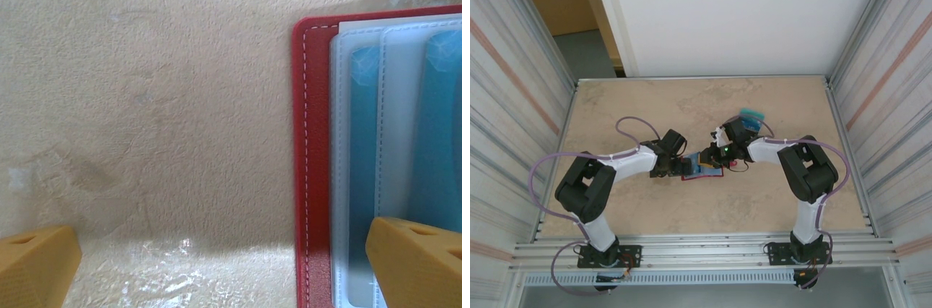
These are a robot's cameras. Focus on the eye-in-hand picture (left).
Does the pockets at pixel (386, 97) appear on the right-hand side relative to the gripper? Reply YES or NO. YES
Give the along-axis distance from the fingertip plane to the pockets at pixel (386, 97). About 14 mm.
